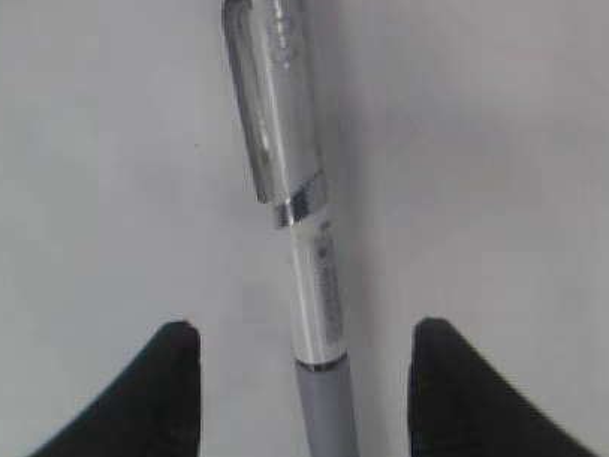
The distance from the camera to the grey pen is 14.0 cm.
The left/right gap between the gripper fingers and the grey pen measures 0.7 cm to the left.
